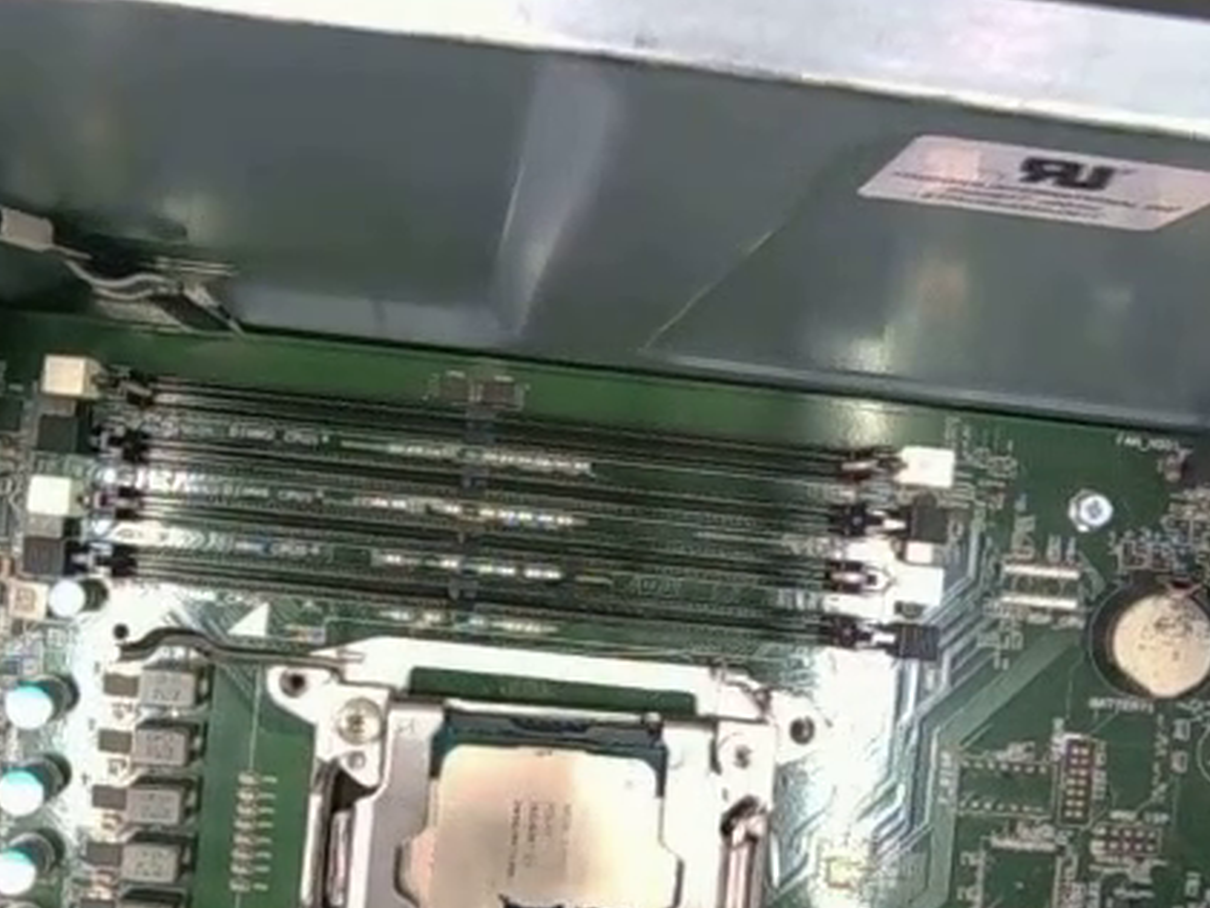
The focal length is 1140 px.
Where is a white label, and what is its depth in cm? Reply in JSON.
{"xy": [978, 176], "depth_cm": 10.4}
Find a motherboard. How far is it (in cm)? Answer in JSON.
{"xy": [188, 673], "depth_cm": 20.2}
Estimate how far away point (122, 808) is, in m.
0.206
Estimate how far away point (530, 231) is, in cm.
14.1
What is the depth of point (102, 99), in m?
0.118
